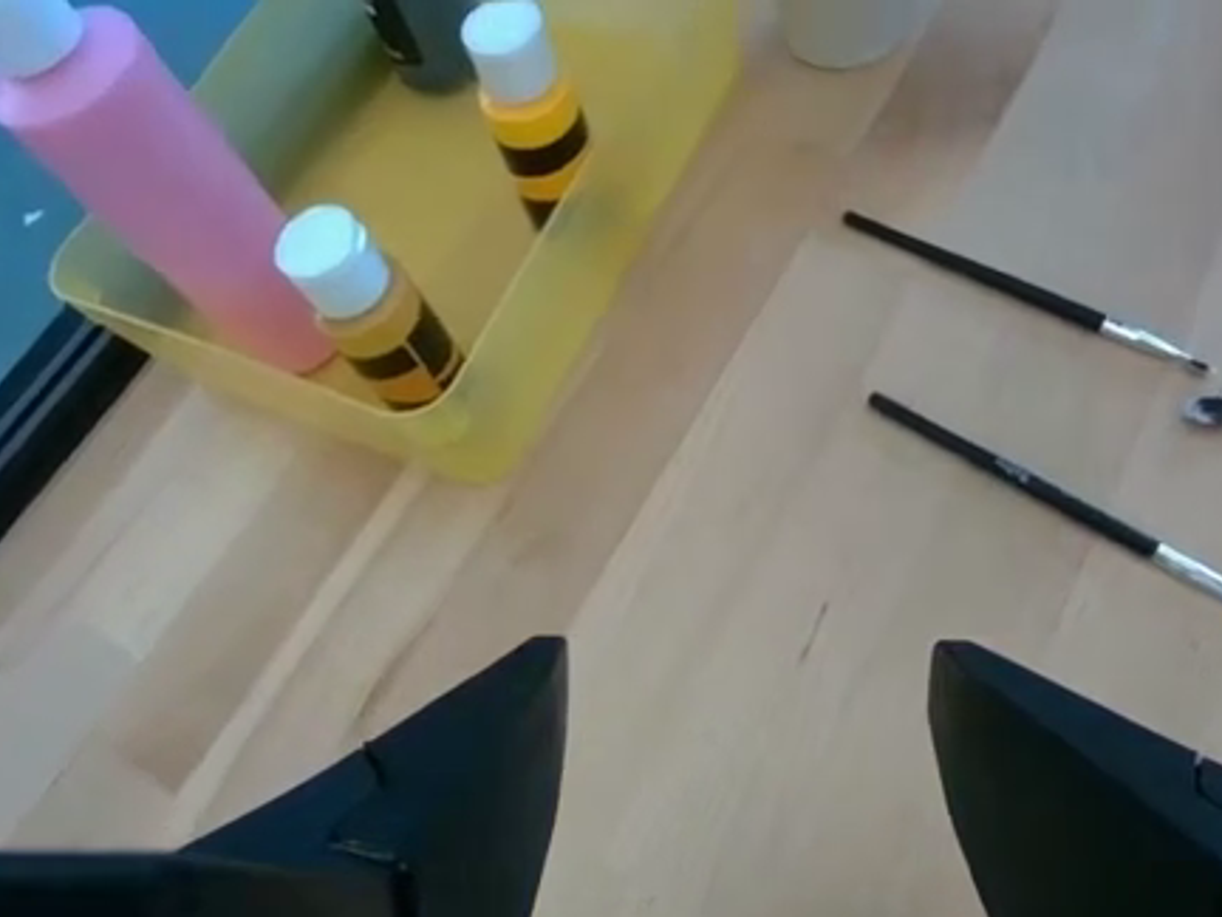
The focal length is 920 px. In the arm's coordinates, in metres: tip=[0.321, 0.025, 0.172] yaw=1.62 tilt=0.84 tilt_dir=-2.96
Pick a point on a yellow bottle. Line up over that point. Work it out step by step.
Yellow bottle: pixel (536, 125)
Where the gripper would land: (790, 863)
Offset right in the picture ≈ -0.071 m
Offset up in the picture ≈ 0.232 m
Picture right, in the arm's axes = (cos(yaw), sin(yaw)) = (cos(1.62), sin(1.62)) = (-0.049, 0.999)
Picture up, in the arm's axes = (-sin(yaw), cos(yaw)) = (-0.999, -0.049)
Move = offset right · picture right + offset up · picture up = -0.071 · (-0.049, 0.999) + 0.232 · (-0.999, -0.049) = (-0.228, -0.082) m
Goal = tip + move = (0.321, 0.025) + (-0.228, -0.082) = (0.093, -0.057) m
Length of the move = √((-0.228)² + (-0.082)²) = 0.242 m
Lined up already (within 0.02 m)? 0.242 ≥ 0.02, so no
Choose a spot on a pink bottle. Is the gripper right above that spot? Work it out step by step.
Pink bottle: pixel (91, 100)
Where the gripper would land: (790, 863)
Offset right in the picture ≈ -0.184 m
Offset up in the picture ≈ 0.194 m
Picture right, in the arm's axes = (cos(yaw), sin(yaw)) = (cos(1.62), sin(1.62)) = (-0.049, 0.999)
Picture up, in the arm's axes = (-sin(yaw), cos(yaw)) = (-0.999, -0.049)
Move = offset right · picture right + offset up · picture up = -0.184 · (-0.049, 0.999) + 0.194 · (-0.999, -0.049) = (-0.185, -0.193) m
Goal = tip + move = (0.321, 0.025) + (-0.185, -0.193) = (0.136, -0.168) m
Length of the move = √((-0.185)² + (-0.193)²) = 0.267 m
Lined up (within 0.02 m)? 0.267 ≥ 0.02, so no
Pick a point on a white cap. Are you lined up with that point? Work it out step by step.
White cap: pixel (329, 258)
Where the gripper would land: (790, 863)
Offset right in the picture ≈ -0.121 m
Offset up in the picture ≈ 0.156 m
Picture right, in the arm's axes = (cos(yaw), sin(yaw)) = (cos(1.62), sin(1.62)) = (-0.049, 0.999)
Picture up, in the arm's axes = (-sin(yaw), cos(yaw)) = (-0.999, -0.049)
Move = offset right · picture right + offset up · picture up = -0.121 · (-0.049, 0.999) + 0.156 · (-0.999, -0.049) = (-0.150, -0.129) m
Goal = tip + move = (0.321, 0.025) + (-0.150, -0.129) = (0.171, -0.104) m
Length of the move = √((-0.150)² + (-0.129)²) = 0.198 m
Lined up (within 0.02 m)? 0.198 ≥ 0.02, so no
